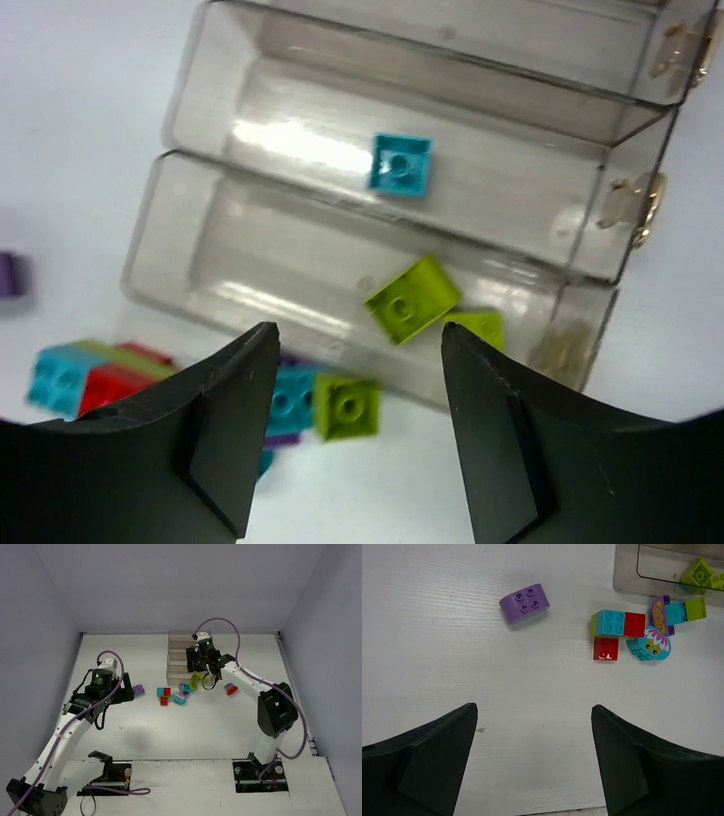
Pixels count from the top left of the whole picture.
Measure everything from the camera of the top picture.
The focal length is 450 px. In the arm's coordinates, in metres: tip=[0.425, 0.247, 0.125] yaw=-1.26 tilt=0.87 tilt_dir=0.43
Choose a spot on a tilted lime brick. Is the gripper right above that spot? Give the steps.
Tilted lime brick: pixel (411, 298)
Spot straight below the gripper: (385, 308)
Gap right in the image ≈ 0.014 m
Gap up in the image ≈ 0.006 m
Image right, in the arm's axes = (cos(yaw), sin(yaw)) = (cos(-1.26), sin(-1.26)) = (0.306, -0.952)
Image up, in the arm's axes = (-sin(yaw), cos(yaw)) = (0.952, 0.306)
Move = gap right × image right + gap up × image up = 0.014 × (0.306, -0.952) + 0.006 × (0.952, 0.306) = (0.010, -0.011) m
Target = tip + move = (0.425, 0.247) + (0.010, -0.011) = (0.435, 0.236) m
Length of the move = √(0.010² + (-0.011)²) = 0.015 m
Lined up (within 0.02 m)? 0.015 < 0.02, so yes
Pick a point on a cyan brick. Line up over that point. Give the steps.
Cyan brick: pixel (400, 164)
Spot straight below the gripper: (385, 308)
Gap right in the image ≈ 0.009 m
Gap up in the image ≈ 0.079 m
Image right, in the arm's axes = (cos(yaw), sin(yaw)) = (cos(-1.26), sin(-1.26)) = (0.306, -0.952)
Image up, in the arm's axes = (-sin(yaw), cos(yaw)) = (0.952, 0.306)
Move = gap right × image right + gap up × image up = 0.009 × (0.306, -0.952) + 0.079 × (0.952, 0.306) = (0.078, 0.016) m
Target = tip + move = (0.425, 0.247) + (0.078, 0.016) = (0.503, 0.263) m
Length of the move = √(0.078² + 0.016²) = 0.080 m
Already lined up (within 0.02 m)? 0.080 ≥ 0.02, so no
